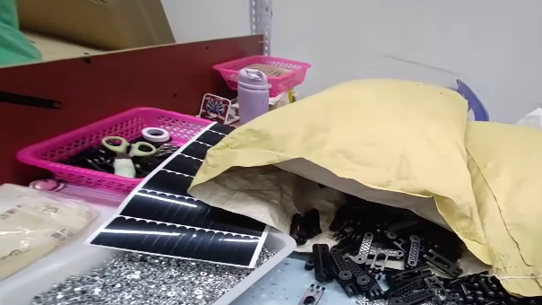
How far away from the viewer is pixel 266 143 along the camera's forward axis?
45.6 centimetres

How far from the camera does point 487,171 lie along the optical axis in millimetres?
536

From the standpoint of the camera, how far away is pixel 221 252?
38.2cm

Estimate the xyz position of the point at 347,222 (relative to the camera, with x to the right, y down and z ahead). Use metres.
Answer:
(0.125, 0.155, 0.473)

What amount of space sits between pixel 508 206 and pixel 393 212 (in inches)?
9.46

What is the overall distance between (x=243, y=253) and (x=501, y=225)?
0.457 meters

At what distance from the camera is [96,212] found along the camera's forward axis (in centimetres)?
47.7

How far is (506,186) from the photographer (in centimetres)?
47.4

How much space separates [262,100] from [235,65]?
179 mm

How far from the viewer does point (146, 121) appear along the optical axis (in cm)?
71.2

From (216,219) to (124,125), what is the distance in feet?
1.123

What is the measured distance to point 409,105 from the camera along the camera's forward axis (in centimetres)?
57.3

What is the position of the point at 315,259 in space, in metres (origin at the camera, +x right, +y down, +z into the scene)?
(0.053, 0.201, 0.384)

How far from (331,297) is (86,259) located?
0.292 metres

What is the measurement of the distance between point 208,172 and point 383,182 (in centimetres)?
24.9

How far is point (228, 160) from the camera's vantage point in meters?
0.399

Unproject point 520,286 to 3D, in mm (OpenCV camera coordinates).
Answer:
(360, 251, 286)

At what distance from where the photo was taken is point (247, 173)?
46.8 cm
